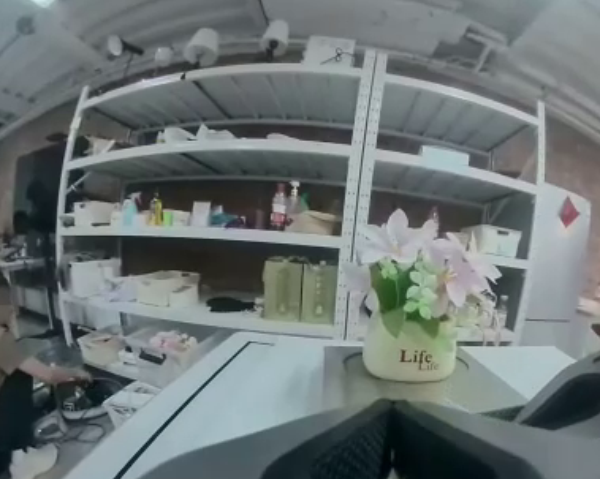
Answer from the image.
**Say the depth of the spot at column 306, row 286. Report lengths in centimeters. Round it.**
~113 centimeters

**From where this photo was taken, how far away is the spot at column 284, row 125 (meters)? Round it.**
~1.81 meters

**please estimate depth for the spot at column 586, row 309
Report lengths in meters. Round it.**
~0.86 meters

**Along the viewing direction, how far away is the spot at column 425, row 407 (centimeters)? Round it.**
~7 centimeters

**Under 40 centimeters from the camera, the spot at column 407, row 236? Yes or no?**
Yes

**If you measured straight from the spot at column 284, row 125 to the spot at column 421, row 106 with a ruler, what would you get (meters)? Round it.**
~0.99 meters

